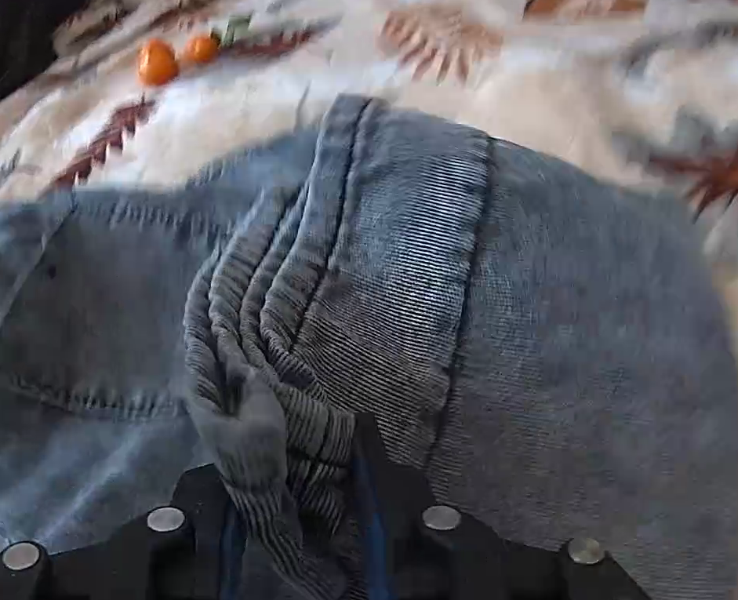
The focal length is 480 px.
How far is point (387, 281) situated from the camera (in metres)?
0.142

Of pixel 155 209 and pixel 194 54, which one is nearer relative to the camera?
pixel 155 209

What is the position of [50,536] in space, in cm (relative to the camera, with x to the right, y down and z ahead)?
(-10.3, 8.0, 12.0)

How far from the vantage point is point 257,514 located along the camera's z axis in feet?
0.291

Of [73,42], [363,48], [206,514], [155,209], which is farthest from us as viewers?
[73,42]

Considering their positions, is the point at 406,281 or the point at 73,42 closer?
the point at 406,281

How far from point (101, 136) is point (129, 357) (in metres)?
0.269

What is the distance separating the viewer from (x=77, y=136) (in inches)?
13.94

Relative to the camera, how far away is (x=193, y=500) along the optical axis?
79 mm

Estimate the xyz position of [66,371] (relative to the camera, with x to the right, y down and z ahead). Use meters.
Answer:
(-0.122, 0.030, 0.166)

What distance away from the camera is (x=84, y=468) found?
145 millimetres

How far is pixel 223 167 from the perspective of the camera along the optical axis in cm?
24.7

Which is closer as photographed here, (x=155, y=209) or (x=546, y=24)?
(x=155, y=209)

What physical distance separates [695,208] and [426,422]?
0.649ft

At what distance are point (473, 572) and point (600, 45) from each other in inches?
15.24

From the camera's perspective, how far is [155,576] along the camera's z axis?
5.8 centimetres

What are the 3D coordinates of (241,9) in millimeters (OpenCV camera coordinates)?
(-140, -350, 487)

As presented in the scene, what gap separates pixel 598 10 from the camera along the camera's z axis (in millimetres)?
363

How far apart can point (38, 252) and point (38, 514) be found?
12.1 cm

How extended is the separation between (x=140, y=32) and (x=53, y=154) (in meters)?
0.240

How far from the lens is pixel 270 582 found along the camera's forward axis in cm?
10.2

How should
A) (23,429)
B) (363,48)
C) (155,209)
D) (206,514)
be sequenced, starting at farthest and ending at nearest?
1. (363,48)
2. (155,209)
3. (23,429)
4. (206,514)

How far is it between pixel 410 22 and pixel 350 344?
13.66 inches
